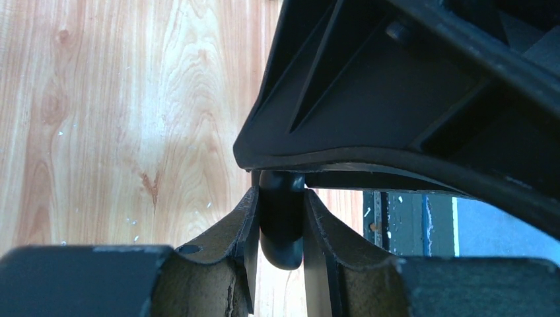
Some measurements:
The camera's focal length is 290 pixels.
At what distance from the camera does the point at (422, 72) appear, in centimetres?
~6.2 cm
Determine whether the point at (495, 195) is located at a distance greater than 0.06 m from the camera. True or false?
false
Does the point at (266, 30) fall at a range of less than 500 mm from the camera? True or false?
true
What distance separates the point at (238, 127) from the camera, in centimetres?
~23.9 cm
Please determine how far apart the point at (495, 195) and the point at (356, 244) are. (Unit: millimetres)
~43 mm
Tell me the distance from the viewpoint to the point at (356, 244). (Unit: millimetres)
~80 mm
